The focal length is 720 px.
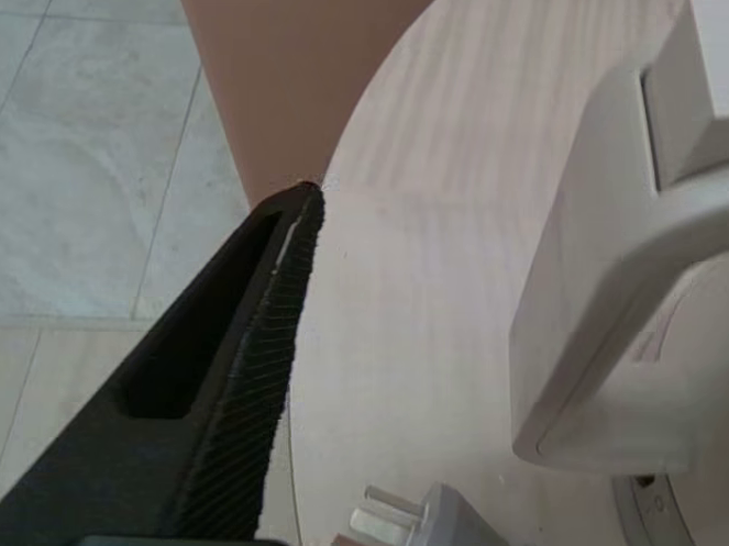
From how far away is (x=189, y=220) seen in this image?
1.208 m

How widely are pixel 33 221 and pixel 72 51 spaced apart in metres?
0.370

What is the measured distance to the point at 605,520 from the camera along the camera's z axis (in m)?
0.222

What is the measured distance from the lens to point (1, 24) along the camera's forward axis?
4.694ft

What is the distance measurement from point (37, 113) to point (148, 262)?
1.235ft

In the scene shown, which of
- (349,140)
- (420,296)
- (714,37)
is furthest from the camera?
(349,140)

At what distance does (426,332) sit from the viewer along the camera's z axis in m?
0.256

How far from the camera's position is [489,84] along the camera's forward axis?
314mm

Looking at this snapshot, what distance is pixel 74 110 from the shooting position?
1326 millimetres

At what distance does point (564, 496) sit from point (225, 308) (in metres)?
0.162

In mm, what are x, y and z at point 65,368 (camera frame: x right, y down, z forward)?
(-415, 134, 1097)

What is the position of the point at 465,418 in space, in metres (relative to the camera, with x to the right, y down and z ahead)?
(0.035, 0.049, 0.240)

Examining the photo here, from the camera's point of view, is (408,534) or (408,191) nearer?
(408,534)

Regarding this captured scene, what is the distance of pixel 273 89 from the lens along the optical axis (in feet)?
2.131

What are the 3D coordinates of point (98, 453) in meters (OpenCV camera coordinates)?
(-0.028, 0.019, 0.082)

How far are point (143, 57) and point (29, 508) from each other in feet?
4.663

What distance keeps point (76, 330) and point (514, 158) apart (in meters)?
0.968

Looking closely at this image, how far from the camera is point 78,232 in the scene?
3.950 feet

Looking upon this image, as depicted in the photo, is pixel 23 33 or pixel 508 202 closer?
pixel 508 202

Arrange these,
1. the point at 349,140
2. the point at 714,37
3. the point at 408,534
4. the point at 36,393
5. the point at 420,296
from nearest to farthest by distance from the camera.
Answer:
the point at 714,37 < the point at 408,534 < the point at 420,296 < the point at 349,140 < the point at 36,393

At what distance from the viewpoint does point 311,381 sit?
24.9cm

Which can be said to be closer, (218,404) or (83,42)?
(218,404)

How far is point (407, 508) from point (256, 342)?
0.123m
